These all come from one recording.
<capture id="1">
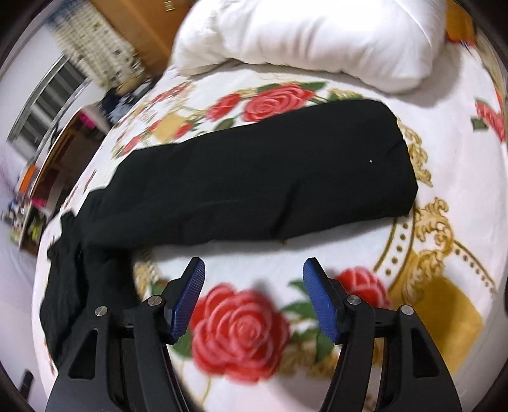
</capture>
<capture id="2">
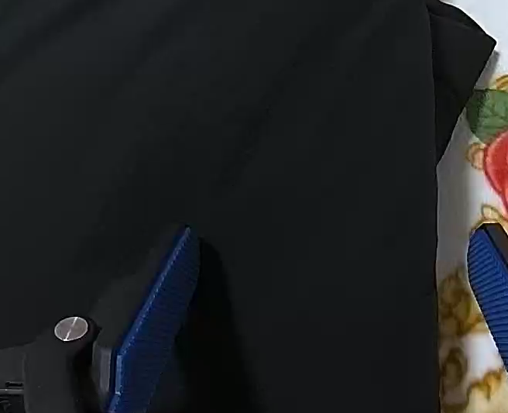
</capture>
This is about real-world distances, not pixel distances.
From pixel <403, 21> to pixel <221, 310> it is 10.9 centimeters.
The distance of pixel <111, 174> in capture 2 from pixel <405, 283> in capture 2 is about 9.4 centimeters.
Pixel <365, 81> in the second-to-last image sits 20.7 centimeters from the camera.
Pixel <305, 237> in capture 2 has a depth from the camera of 13.0 centimeters.
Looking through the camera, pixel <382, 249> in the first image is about 12.3 centimeters away.
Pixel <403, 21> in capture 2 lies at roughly 14.6 centimeters from the camera.
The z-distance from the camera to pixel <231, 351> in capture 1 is 13.4 centimeters.
